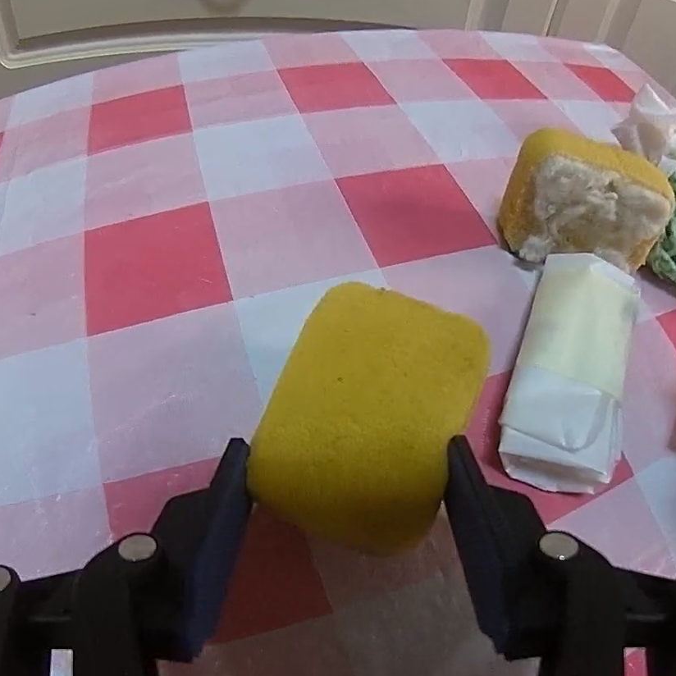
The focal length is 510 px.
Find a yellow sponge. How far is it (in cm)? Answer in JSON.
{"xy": [372, 416], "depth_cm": 11.9}
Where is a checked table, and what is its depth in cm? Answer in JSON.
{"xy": [24, 297], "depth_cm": 17.5}
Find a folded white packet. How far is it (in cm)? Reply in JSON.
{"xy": [569, 379], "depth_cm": 14.8}
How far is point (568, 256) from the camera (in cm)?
18.8
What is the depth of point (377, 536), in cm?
10.8
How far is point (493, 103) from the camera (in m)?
0.283
